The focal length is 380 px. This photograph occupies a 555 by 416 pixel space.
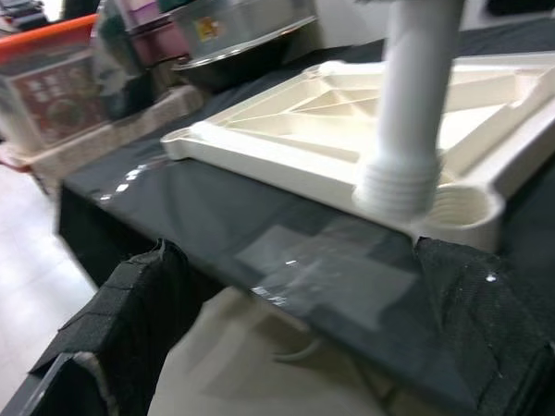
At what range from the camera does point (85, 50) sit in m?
1.038

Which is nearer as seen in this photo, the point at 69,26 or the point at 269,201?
the point at 269,201

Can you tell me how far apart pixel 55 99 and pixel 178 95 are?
342 millimetres

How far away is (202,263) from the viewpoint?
14.20 inches

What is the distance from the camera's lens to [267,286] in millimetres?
301

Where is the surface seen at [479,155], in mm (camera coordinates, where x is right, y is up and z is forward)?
(177, 46, 322)

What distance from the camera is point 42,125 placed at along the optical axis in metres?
1.000

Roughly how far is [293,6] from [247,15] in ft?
0.574

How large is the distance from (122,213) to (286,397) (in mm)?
668

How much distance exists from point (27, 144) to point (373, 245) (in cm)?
105.3

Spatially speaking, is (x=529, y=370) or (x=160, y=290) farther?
(x=160, y=290)

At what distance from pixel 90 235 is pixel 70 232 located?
0.125 feet

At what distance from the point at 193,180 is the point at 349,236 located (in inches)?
10.96

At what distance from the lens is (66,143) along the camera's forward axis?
1024mm

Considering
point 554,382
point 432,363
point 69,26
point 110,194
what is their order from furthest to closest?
point 69,26 > point 110,194 > point 432,363 > point 554,382

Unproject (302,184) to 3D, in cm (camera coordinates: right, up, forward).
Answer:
(2.7, 2.5, 39.3)

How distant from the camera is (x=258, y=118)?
587 millimetres

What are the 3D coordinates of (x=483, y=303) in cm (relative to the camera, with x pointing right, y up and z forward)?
(4.1, -1.9, 7.4)

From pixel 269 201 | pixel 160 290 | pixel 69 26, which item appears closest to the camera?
pixel 160 290

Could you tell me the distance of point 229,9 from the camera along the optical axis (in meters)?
0.929

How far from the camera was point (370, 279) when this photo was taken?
27.1 centimetres

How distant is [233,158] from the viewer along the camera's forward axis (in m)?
0.496
